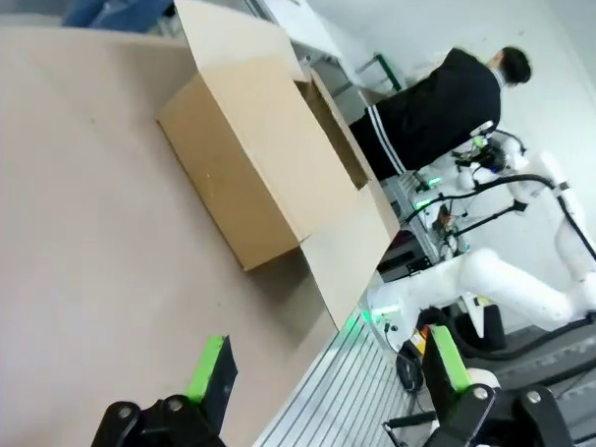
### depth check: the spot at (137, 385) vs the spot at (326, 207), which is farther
spot at (326, 207)

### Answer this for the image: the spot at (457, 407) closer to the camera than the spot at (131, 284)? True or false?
True.

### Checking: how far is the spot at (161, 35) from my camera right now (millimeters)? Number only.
1918

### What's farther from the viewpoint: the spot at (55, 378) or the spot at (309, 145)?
spot at (309, 145)

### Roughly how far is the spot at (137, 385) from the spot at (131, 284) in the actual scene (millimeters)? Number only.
103

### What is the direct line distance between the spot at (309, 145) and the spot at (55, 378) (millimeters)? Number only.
446

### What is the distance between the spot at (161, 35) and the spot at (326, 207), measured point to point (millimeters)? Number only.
2040

